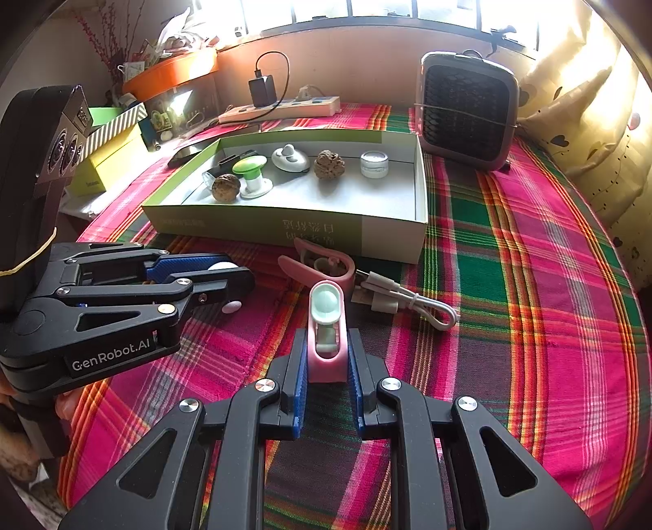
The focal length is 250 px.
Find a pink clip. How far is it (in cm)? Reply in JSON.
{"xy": [320, 263], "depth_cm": 14.9}
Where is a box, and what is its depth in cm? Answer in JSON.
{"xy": [354, 214], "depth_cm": 13.7}
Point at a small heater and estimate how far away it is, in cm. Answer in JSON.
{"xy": [467, 96], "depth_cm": 17.7}
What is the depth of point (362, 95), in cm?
46.0
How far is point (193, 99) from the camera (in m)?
0.465
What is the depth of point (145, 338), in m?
0.071
